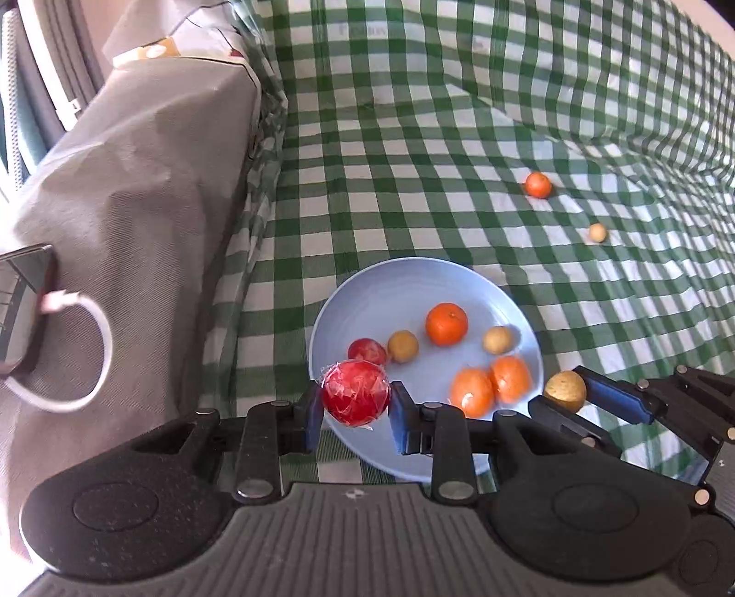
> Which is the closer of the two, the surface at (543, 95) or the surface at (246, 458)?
The surface at (246, 458) is the nearer one.
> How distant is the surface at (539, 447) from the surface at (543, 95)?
Looks like 0.62 m.
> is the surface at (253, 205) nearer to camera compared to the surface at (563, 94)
yes
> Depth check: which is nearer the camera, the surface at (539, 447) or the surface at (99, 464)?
the surface at (99, 464)
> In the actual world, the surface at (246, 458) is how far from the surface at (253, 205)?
I'd say 0.32 m.
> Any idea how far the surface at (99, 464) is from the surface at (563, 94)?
It's about 0.71 m.
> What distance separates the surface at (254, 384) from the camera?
Looks like 0.26 m.
